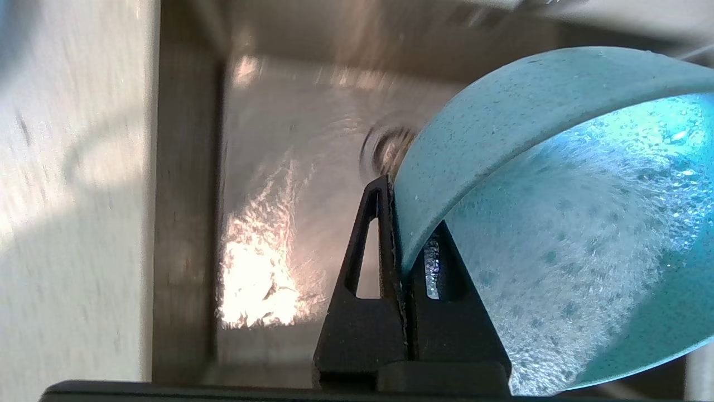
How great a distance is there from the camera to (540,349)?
5.60 inches

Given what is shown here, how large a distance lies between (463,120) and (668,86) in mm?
41

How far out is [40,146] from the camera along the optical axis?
0.221 meters

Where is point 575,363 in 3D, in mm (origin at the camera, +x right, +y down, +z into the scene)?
(81, 59, 136)

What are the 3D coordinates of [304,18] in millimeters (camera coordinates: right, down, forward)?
(-52, -179, 348)

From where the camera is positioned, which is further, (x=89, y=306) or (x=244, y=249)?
(x=244, y=249)

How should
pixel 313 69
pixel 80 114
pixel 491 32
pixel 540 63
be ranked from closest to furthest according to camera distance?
pixel 540 63 < pixel 80 114 < pixel 491 32 < pixel 313 69

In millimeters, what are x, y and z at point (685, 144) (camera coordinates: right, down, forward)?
(108, -20, 120)

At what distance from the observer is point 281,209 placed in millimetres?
490

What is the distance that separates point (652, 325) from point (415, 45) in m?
0.345

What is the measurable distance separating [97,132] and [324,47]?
0.832 ft

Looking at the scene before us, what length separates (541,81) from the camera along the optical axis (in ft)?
0.281

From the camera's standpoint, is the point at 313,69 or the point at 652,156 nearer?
the point at 652,156

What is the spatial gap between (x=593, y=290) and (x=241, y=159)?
420mm

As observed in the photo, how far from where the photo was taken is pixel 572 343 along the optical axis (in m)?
0.140

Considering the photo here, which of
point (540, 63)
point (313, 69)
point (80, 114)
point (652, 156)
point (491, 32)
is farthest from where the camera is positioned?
point (313, 69)

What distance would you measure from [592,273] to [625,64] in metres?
0.093

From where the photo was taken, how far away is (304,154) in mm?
494

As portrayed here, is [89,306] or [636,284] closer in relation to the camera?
[636,284]

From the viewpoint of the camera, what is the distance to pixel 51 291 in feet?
0.733

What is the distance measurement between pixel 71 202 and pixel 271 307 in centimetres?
29.8

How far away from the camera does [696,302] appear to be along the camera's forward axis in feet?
0.416

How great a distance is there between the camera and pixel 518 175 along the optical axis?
14.6cm
